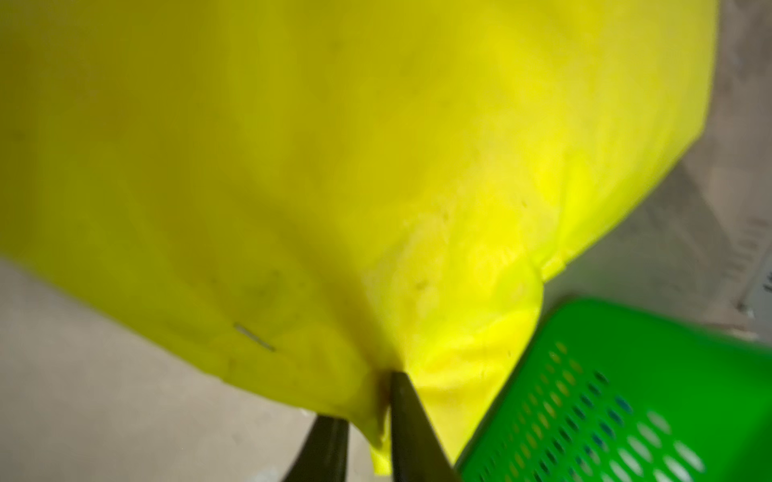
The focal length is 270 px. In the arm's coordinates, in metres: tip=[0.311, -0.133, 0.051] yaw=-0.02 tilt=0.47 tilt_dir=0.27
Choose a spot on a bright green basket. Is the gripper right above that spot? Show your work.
Bright green basket: at (636, 397)
Going straight down, the gripper lands at: (377, 388)
Offset right in the picture: about 0.130 m
Offset up in the picture: about -0.039 m
Picture right, in the arm's axes = (cos(yaw), sin(yaw)) = (cos(-0.02), sin(-0.02)) = (1.000, -0.020)
Picture up, in the arm's axes = (-sin(yaw), cos(yaw)) = (0.020, 1.000)
Move = offset right * picture right + offset up * picture up = 0.130 * (1.000, -0.020) + (-0.039) * (0.020, 1.000) = (0.129, -0.042) m
New position = tip + move = (0.311, -0.133) + (0.129, -0.042) = (0.440, -0.175) m
Length of the move = sqrt(0.129^2 + (-0.042)^2) = 0.136 m
Lined up (within 0.02 m)? 0.136 >= 0.02, so no
